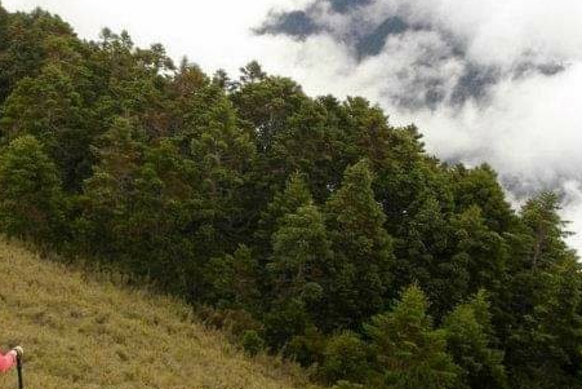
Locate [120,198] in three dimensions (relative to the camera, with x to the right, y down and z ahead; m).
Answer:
(-10.60, 0.24, 41.24)

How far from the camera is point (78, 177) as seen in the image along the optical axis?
159 ft

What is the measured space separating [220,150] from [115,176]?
22.4 feet

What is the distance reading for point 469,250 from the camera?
4460 centimetres

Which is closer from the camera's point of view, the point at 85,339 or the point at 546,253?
the point at 85,339

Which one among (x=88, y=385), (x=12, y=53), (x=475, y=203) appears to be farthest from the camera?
(x=12, y=53)

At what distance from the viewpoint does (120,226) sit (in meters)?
41.1

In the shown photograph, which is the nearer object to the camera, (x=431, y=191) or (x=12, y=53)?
(x=431, y=191)

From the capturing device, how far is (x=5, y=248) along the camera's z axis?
35.4 meters

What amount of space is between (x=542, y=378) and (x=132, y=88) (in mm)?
33720

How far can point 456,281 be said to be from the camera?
142 feet

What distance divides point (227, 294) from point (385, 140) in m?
16.3

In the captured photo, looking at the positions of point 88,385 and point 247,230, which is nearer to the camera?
point 88,385

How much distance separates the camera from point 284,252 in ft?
129

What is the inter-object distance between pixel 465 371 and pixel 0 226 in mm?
27330

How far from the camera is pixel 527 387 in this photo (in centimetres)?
4164

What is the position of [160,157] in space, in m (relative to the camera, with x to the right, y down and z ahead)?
(-8.22, -2.36, 41.88)

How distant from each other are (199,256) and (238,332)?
7553mm

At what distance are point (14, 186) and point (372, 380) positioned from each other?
23189mm

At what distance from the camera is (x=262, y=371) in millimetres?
31699

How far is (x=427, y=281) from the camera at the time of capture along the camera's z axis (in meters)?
43.3

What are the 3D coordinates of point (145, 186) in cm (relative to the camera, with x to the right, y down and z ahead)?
(-902, -49, 4108)

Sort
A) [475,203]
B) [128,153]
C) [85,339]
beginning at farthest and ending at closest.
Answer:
[475,203]
[128,153]
[85,339]
